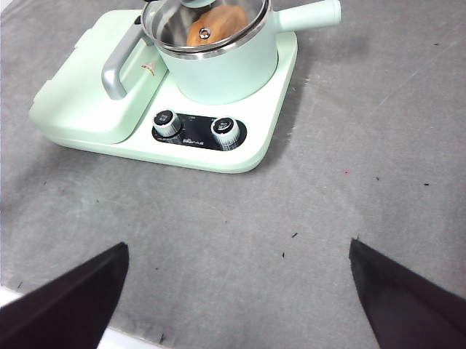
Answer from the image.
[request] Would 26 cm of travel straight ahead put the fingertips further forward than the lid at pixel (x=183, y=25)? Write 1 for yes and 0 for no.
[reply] 0
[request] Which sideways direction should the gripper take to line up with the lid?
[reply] left
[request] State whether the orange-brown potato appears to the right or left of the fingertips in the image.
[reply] left
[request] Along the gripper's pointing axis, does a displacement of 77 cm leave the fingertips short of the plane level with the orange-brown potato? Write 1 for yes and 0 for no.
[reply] 0
